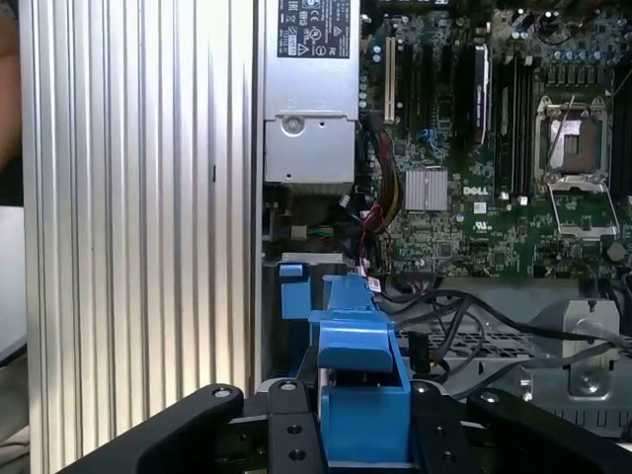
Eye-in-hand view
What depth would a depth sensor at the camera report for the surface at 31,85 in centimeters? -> 43.4
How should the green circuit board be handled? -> Hold it by its edges and avoid touching the chips or contacts, since static or pressure could damage them.
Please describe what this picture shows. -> A black gripper is holding a blue plastic part over an open Dell computer with a green motherboard, a metal power supply and black cables, next to a ridged silver metal surface.
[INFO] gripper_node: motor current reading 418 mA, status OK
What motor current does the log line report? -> 418 mA
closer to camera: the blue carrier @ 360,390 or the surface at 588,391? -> blue carrier @ 360,390
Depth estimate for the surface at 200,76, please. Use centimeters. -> 43.3
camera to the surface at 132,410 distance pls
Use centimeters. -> 44.1
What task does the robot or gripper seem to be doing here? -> Working on an opened desktop computer
